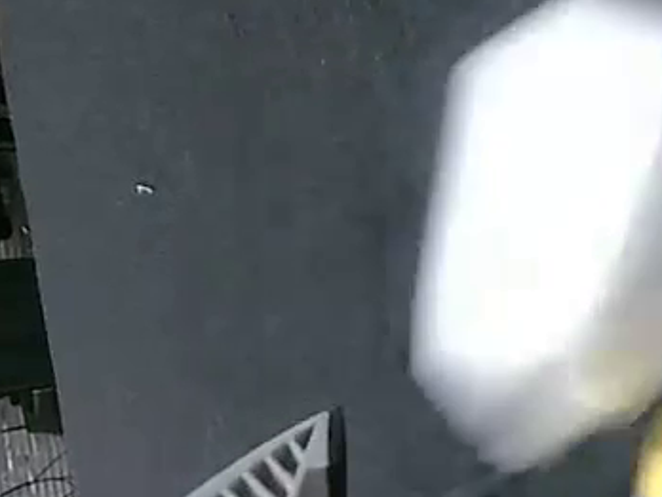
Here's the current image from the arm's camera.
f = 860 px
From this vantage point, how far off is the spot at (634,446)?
~14.1 cm.
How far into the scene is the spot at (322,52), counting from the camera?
~21.5 cm.
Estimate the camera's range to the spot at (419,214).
~18.7 cm.
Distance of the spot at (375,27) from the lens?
~19.5 cm.
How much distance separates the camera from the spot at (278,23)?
~23.2 cm.
